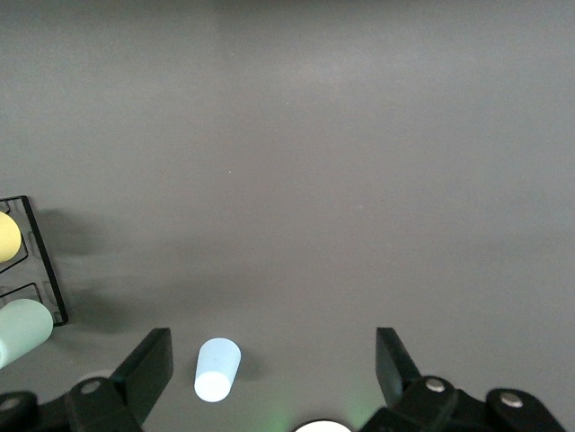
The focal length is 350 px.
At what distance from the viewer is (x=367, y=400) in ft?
2.237

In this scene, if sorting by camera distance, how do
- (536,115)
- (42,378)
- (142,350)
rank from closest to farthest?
(142,350) → (536,115) → (42,378)

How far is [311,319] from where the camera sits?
0.631 meters

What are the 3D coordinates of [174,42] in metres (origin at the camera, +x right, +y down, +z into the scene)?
(-0.169, -0.256, 0.506)

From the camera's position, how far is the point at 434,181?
1.904ft

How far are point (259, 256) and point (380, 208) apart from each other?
22.1cm

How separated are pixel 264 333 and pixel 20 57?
0.576 m

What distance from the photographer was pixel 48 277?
0.581 m

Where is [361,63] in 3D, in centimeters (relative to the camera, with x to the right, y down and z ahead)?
(10.9, -23.4, 52.8)

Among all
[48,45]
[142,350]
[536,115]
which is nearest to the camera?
[142,350]

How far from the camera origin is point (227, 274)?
23.63 inches

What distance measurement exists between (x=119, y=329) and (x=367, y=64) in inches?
24.04

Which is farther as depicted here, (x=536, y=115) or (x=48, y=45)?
(x=536, y=115)

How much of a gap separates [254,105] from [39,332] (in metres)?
0.460

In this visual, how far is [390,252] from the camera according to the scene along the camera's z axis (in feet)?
1.994

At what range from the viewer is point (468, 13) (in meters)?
0.520

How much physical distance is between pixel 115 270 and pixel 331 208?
1.250 ft

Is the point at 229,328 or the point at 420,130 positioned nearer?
the point at 420,130

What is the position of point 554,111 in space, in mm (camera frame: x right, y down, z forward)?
(433, -174, 563)

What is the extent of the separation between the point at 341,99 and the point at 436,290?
14.88 inches

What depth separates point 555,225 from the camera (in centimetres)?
61.3

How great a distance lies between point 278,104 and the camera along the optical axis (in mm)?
536

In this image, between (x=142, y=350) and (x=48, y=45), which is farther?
(x=48, y=45)
